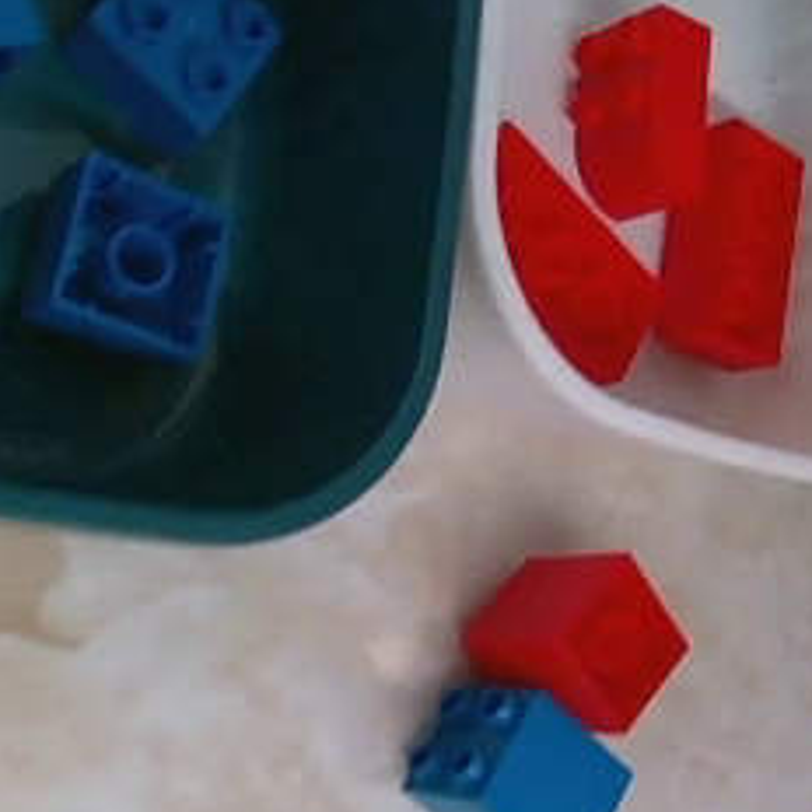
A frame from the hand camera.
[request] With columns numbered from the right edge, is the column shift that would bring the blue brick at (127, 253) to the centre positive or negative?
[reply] negative
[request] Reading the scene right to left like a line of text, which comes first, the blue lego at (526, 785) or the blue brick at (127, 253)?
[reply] the blue lego
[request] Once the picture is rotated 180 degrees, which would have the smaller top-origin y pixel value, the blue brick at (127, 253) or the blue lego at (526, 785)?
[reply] the blue lego
